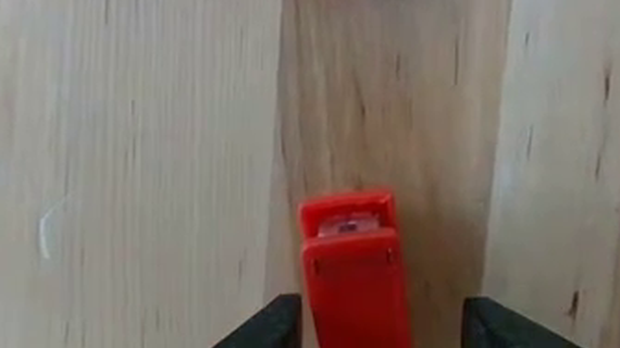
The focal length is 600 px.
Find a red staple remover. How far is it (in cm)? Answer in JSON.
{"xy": [352, 260], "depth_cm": 9.8}
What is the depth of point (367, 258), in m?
0.10
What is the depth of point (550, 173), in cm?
11.7
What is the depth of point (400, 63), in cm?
11.6
